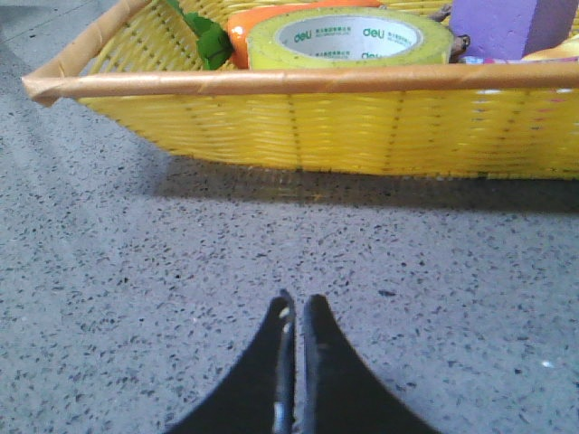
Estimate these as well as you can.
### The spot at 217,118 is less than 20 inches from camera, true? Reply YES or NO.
YES.

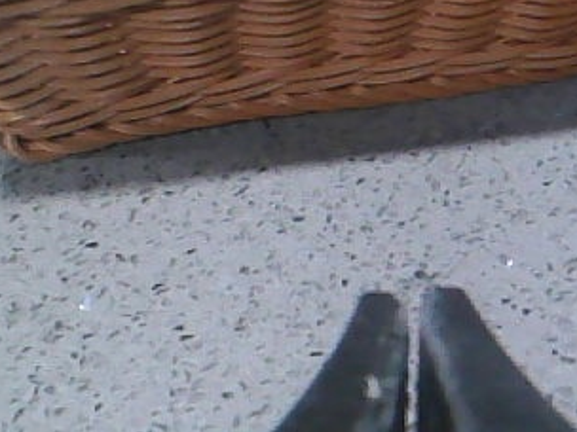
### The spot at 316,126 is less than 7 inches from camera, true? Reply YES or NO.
NO.

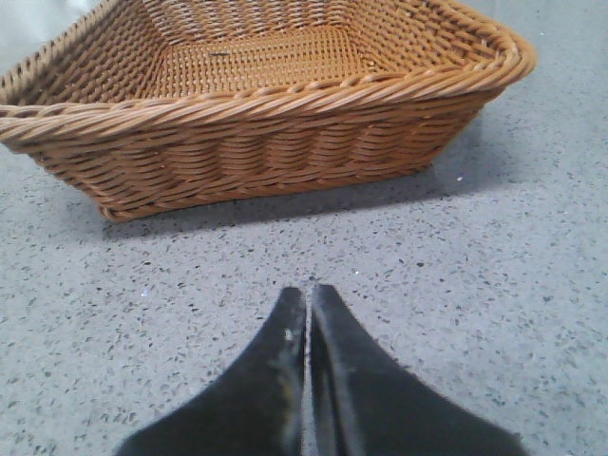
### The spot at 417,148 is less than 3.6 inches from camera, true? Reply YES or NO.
NO.

